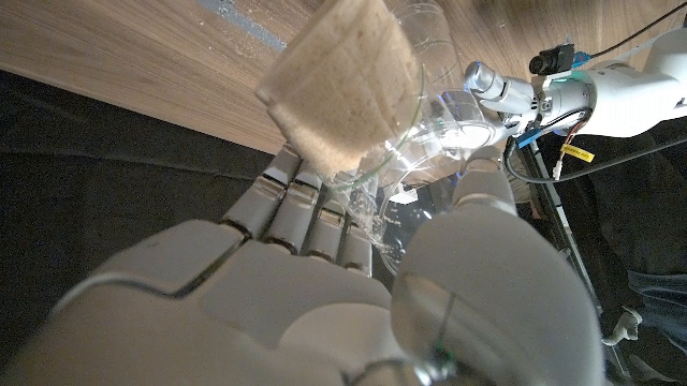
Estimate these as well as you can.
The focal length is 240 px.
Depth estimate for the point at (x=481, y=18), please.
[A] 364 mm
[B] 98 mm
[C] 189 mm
[A] 364 mm
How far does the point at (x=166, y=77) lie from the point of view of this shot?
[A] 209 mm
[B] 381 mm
[B] 381 mm
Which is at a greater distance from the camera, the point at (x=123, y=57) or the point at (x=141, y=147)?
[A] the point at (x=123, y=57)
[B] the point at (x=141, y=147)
[B] the point at (x=141, y=147)
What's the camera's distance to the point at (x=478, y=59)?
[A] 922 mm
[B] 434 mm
[B] 434 mm
